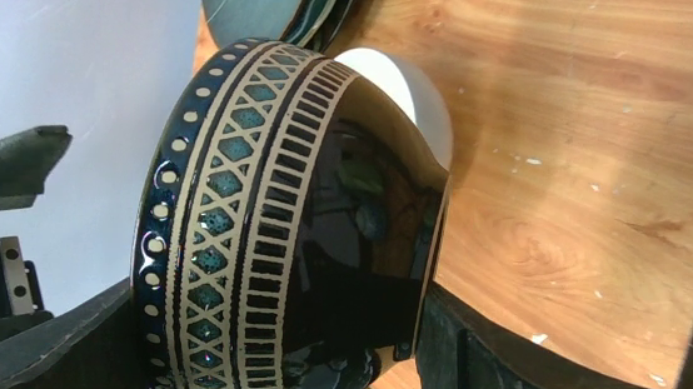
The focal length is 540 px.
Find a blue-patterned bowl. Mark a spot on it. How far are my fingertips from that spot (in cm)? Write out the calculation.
Where the fingertips would meet: pixel (285, 284), depth ≈ 14.9 cm
Blue-patterned bowl: pixel (288, 225), depth ≈ 11.0 cm
Forward = object depth − fingertip depth = 11.0 − 14.9 = -3.9 cm
Right of the fingertips ≈ 0.2 cm
Down from the fingertips ≈ -1.7 cm
Total distance = √(forward² + right² + down²) = √((-3.9)² + 0.2² + (-1.7)²) = 4.3 cm
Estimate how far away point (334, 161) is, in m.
0.114
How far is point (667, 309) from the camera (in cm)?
24.7
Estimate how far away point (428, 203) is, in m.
0.127
